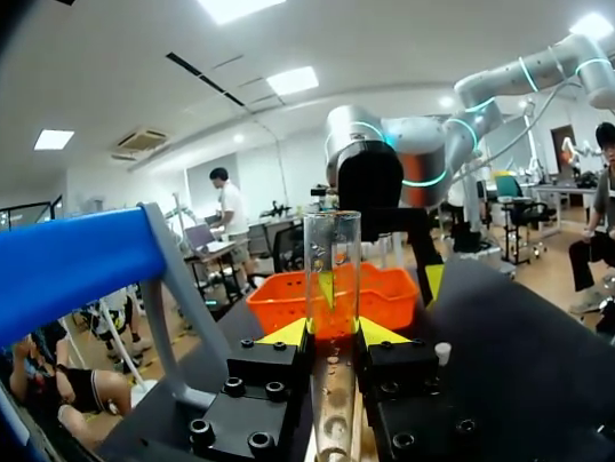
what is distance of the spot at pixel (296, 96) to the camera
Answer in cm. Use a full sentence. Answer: The camera is separated from the spot at pixel (296, 96) by 332.5 cm.
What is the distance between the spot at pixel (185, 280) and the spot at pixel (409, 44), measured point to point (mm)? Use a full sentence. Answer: Measured point to point, the spot at pixel (185, 280) and the spot at pixel (409, 44) are 3087 mm apart.
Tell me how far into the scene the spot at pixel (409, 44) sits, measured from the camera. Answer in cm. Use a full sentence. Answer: Looking through the camera, the spot at pixel (409, 44) is about 198.6 cm away.
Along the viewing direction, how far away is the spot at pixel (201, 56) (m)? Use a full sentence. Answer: From where the picture was taken, the spot at pixel (201, 56) is about 1.767 m away.
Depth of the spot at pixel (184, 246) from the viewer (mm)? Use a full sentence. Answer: Looking through the camera, the spot at pixel (184, 246) is about 2512 mm away.
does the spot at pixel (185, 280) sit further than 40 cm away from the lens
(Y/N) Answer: N
